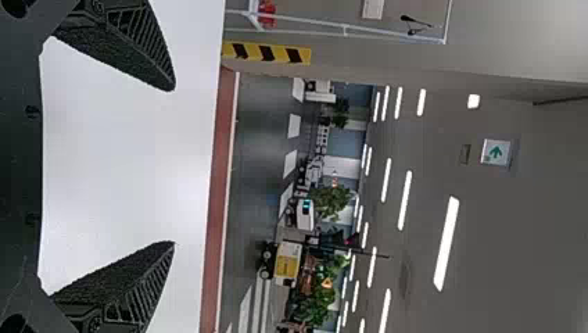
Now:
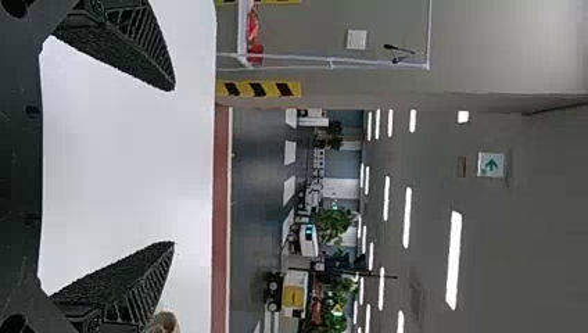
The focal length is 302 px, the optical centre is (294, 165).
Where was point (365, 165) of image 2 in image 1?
[368, 146]
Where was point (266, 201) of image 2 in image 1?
[267, 174]
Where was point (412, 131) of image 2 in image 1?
[419, 114]
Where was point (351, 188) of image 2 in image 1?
[352, 167]
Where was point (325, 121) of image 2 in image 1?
[332, 97]
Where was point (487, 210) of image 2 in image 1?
[485, 197]
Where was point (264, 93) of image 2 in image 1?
[272, 58]
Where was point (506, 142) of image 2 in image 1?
[514, 130]
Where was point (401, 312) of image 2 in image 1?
[389, 291]
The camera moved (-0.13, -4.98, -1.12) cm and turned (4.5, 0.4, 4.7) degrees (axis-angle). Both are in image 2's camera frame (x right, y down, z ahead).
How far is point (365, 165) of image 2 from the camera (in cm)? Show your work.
Same point in image 1: (368, 146)
Lens distortion: small
With the camera's turn undone = (368, 146) rotated by (-4.5, -0.4, -4.7) degrees = (365, 164)
Disparity in y = 164 - 165 = -1 px, too small to triangulate
Depth by eye ≈ 1154.0 cm
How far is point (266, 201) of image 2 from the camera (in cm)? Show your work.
Same point in image 1: (267, 174)
Lens distortion: small
With the camera's turn undone = (267, 174) rotated by (-4.5, -0.4, -4.7) degrees = (267, 200)
Disparity in x = 267 - 266 = 1 px, too small to triangulate
Depth by eye ≈ 515.1 cm
